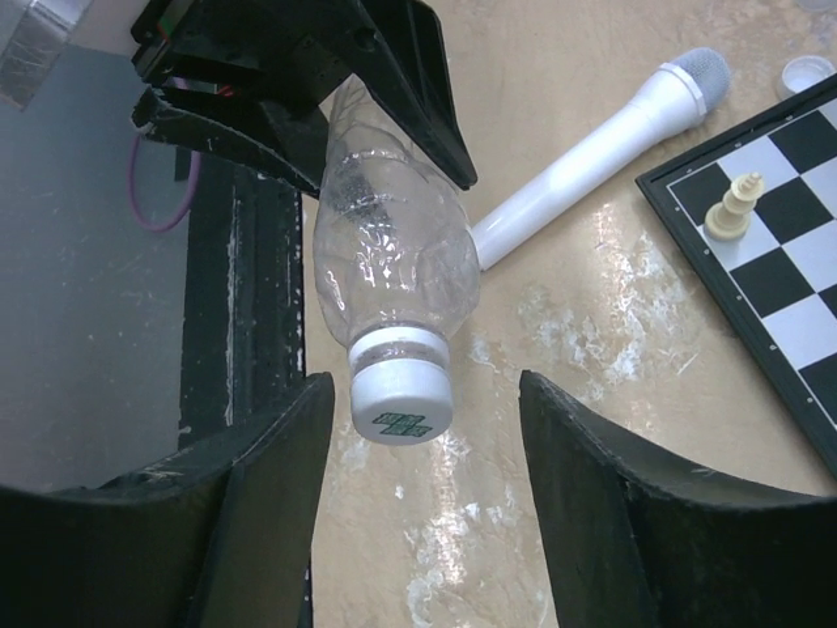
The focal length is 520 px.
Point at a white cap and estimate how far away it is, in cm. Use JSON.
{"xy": [402, 395], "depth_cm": 13.8}
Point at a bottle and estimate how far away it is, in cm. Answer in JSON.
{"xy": [396, 267], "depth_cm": 16.0}
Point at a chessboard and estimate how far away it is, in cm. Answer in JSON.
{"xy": [772, 280], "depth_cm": 31.8}
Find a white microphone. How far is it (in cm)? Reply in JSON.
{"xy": [687, 88], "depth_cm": 33.7}
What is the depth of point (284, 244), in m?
0.44
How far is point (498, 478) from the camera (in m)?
0.35
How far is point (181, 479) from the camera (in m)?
0.07
